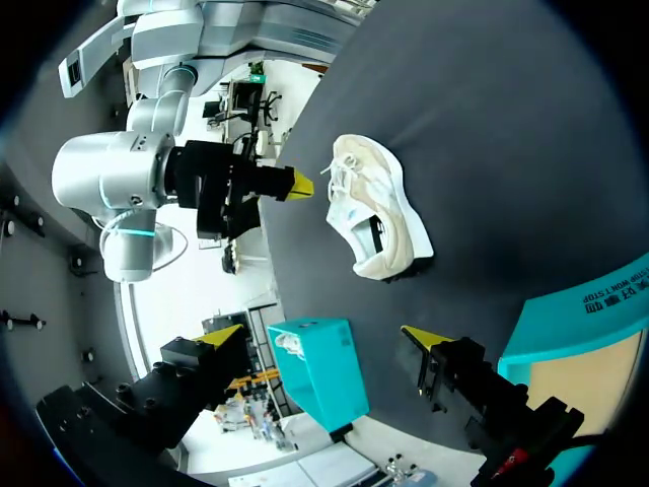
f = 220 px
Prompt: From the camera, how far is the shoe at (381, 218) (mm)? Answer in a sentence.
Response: Along the camera's viewing axis, the shoe at (381, 218) is 288 mm out.

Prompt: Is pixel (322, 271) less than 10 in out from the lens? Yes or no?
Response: no

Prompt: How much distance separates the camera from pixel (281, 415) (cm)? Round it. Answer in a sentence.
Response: From where the picture was taken, pixel (281, 415) is about 230 cm away.

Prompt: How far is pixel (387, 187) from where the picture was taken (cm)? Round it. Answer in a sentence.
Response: From the lens, pixel (387, 187) is about 31 cm away.

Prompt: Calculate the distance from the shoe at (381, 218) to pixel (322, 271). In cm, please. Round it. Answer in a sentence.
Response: The shoe at (381, 218) and pixel (322, 271) are 35 cm apart.

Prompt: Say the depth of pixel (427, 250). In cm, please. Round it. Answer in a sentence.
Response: Looking through the camera, pixel (427, 250) is about 30 cm away.

